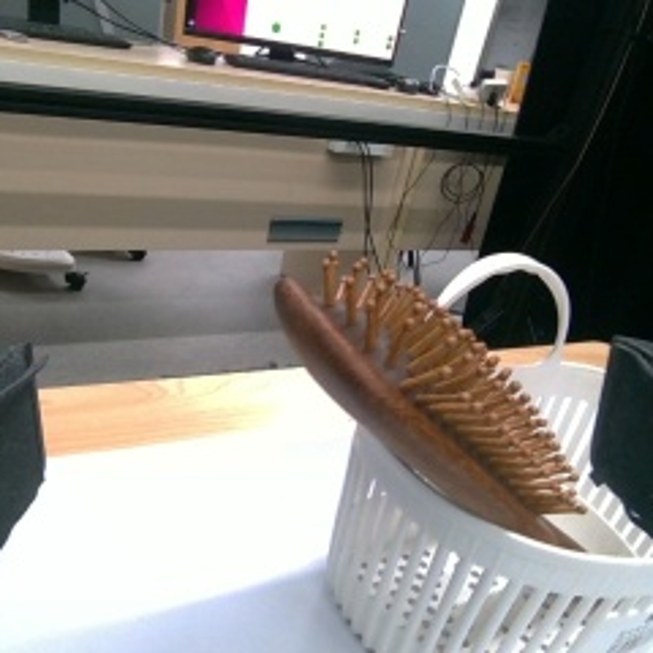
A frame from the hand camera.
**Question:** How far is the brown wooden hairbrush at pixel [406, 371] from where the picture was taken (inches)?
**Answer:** 6.5 inches

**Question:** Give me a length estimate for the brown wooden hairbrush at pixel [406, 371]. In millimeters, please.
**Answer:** 104 millimeters

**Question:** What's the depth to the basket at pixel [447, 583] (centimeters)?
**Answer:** 21.4 centimeters

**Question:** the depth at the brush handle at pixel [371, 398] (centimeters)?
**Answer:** 15.2 centimeters

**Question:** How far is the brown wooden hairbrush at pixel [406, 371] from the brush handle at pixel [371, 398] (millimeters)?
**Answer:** 18 millimeters

